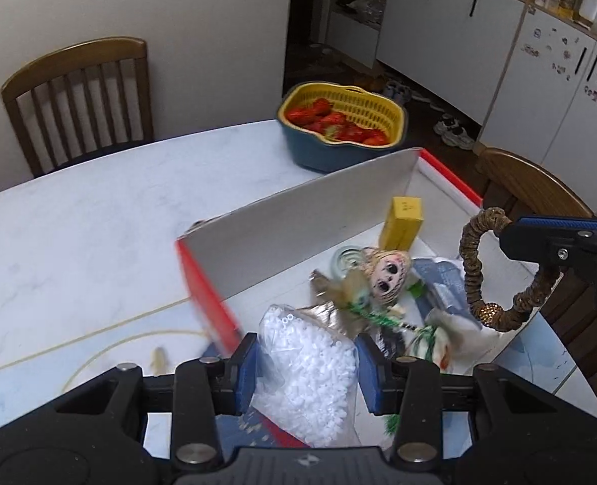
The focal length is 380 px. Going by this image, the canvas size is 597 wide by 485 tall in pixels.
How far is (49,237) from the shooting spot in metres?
0.41

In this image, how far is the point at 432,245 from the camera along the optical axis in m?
0.44

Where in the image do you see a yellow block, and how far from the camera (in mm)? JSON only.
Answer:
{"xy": [405, 221], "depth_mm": 378}

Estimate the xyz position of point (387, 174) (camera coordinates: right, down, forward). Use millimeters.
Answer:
(96, -74, 398)

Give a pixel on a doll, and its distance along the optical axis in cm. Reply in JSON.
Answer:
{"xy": [385, 271], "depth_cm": 35.6}

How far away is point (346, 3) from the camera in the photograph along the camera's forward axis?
2559mm

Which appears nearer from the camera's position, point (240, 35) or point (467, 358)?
point (467, 358)

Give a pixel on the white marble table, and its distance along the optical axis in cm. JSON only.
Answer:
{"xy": [59, 238], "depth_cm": 41.0}

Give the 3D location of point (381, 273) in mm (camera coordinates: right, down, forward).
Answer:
(79, 30, 356)

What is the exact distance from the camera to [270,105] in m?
1.43

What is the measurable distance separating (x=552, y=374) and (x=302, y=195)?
13.58 inches

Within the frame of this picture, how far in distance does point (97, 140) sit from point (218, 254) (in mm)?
993

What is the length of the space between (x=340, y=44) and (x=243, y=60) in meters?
1.87

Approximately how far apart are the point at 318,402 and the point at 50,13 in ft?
3.89

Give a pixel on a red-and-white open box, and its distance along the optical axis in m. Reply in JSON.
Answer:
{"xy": [302, 214], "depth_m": 0.359}

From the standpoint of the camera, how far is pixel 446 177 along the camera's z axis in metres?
0.38

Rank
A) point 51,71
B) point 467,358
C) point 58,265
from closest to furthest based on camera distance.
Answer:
point 467,358, point 58,265, point 51,71

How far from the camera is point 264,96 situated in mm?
1388

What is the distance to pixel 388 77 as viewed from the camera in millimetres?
2472

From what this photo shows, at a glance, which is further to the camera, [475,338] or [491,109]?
[491,109]

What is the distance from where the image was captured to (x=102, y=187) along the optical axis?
1.563ft
